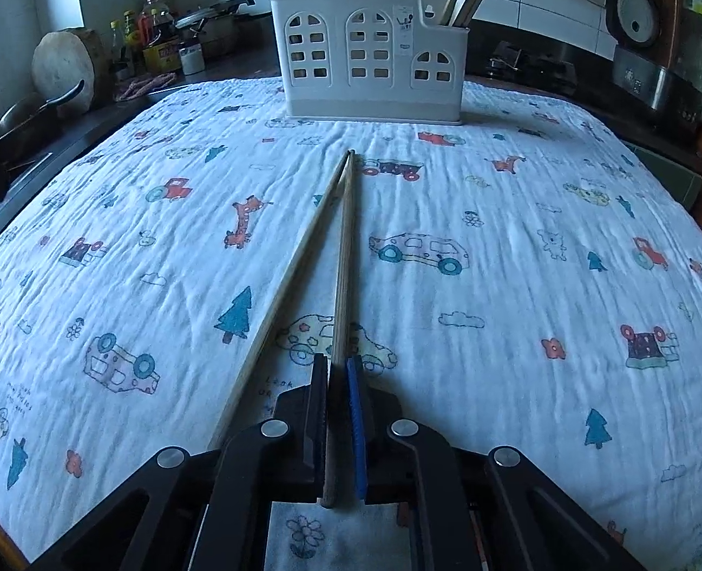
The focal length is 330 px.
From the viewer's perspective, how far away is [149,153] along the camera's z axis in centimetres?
29.7

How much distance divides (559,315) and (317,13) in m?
0.313

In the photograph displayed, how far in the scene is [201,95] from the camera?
0.457 meters

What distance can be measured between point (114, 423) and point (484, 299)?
182 mm

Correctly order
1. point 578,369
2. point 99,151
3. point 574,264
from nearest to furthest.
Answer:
point 578,369
point 574,264
point 99,151

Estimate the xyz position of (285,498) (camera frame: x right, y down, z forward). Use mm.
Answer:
(-14, 48, 63)

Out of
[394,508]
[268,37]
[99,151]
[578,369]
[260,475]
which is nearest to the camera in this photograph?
[260,475]

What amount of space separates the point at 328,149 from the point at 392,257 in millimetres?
138

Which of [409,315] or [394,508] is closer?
[394,508]

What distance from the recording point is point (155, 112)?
427 millimetres

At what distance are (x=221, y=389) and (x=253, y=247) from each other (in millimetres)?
86

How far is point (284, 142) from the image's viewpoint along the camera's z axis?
0.277 metres

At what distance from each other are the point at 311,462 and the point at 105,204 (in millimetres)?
289

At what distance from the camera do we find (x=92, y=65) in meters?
0.502

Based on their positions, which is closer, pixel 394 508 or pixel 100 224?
pixel 394 508

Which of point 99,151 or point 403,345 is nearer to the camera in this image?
point 403,345

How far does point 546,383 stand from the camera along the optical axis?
122mm

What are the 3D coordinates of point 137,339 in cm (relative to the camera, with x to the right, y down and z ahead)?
(-10.6, 2.8, 14.1)

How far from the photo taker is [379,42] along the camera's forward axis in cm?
25.2

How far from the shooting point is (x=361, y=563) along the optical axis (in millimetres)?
81

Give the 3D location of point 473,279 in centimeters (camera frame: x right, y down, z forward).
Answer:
(6.2, -0.3, 16.2)

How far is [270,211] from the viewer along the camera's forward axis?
205 mm

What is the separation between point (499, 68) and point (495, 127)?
490 millimetres
